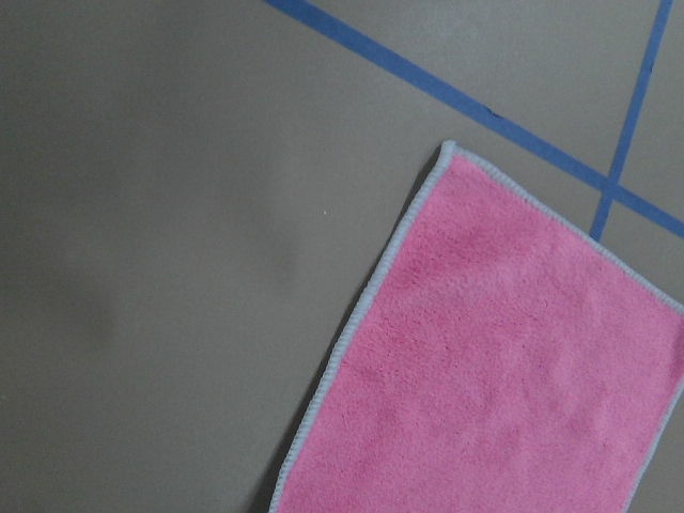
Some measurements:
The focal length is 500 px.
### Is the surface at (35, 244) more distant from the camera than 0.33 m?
no

